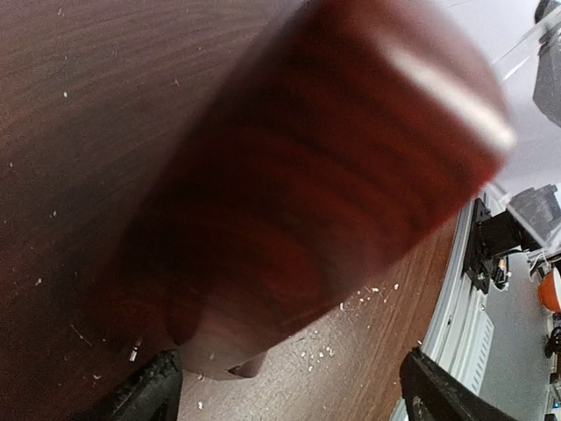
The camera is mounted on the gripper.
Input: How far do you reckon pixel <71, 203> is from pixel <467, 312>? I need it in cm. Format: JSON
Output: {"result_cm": 45.5}
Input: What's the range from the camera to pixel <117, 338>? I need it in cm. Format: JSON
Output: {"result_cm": 15.3}
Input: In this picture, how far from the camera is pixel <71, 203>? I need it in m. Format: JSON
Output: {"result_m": 0.167}
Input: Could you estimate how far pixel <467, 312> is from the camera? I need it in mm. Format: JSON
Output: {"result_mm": 341}
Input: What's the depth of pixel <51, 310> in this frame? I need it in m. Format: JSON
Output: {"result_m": 0.137}
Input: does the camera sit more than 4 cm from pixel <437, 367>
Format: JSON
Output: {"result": true}
